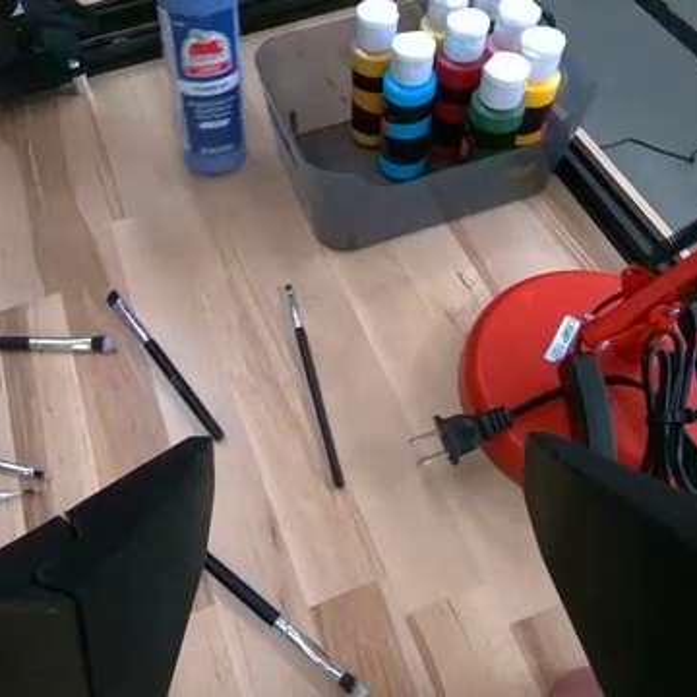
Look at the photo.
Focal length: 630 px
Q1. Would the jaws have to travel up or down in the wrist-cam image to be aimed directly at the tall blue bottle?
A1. Up.

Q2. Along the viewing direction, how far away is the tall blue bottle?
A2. ~0.398 m.

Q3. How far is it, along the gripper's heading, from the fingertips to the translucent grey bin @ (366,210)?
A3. ~0.306 m.

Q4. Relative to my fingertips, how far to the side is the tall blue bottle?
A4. 0.086 m to the left.

